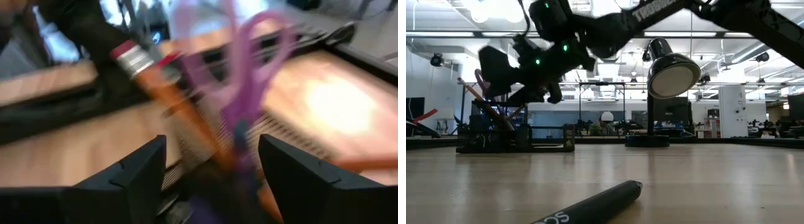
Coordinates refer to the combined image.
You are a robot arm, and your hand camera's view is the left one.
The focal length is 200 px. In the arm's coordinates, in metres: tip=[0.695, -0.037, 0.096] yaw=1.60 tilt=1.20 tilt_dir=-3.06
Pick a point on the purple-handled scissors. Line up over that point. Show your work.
Purple-handled scissors: pixel (239, 81)
Where the gripper would land: (225, 216)
Gap right in the picture ≈ 0.016 m
Gap up in the picture ≈ 0.029 m
Picture right, in the arm's axes = (cos(yaw), sin(yaw)) = (cos(1.60), sin(1.60)) = (-0.029, 1.000)
Picture up, in the arm's axes = (-sin(yaw), cos(yaw)) = (-1.000, -0.029)
Move = gap right × picture right + gap up × picture up = 0.016 × (-0.029, 1.000) + 0.029 × (-1.000, -0.029) = (-0.029, 0.015) m
Goal = tip + move = (0.695, -0.037) + (-0.029, 0.015) = (0.666, -0.022) m
Length of the move = √((-0.029)² + 0.015²) = 0.033 m
Lined up before moving (within 0.02 m)? 0.033 ≥ 0.02, so no
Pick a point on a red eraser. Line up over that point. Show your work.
Red eraser: pixel (124, 49)
Where the gripper would land: (225, 216)
Gap right in the picture ≈ -0.099 m
Gap up in the picture ≈ 0.153 m
Picture right, in the arm's axes = (cos(yaw), sin(yaw)) = (cos(1.60), sin(1.60)) = (-0.029, 1.000)
Picture up, in the arm's axes = (-sin(yaw), cos(yaw)) = (-1.000, -0.029)
Move = gap right × picture right + gap up × picture up = -0.099 × (-0.029, 1.000) + 0.153 × (-1.000, -0.029) = (-0.150, -0.103) m
Goal = tip + move = (0.695, -0.037) + (-0.150, -0.103) = (0.545, -0.140) m
Length of the move = √((-0.150)² + (-0.103)²) = 0.182 m
Lined up before moving (within 0.02 m)? 0.182 ≥ 0.02, so no
